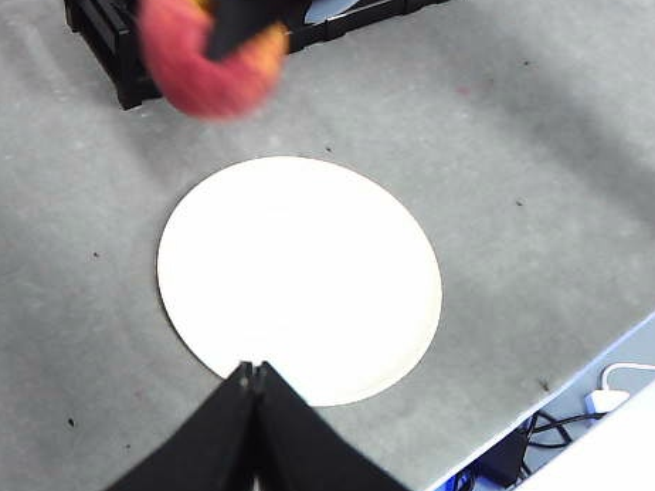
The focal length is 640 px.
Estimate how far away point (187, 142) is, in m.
0.538
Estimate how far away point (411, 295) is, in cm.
47.0
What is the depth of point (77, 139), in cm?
52.4
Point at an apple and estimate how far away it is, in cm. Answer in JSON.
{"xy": [200, 37], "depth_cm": 31.6}
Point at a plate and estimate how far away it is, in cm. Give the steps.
Pixel: (301, 280)
Edges: (163, 234), (439, 321)
Span in pixels = sqrt((439 - 163)**2 + (321 - 234)**2) = 289 px
Physical span ~ 20.9 cm
Depth = focal length * physical span / span in pixels = 640 * 20.9 / 289 = 46.3 cm
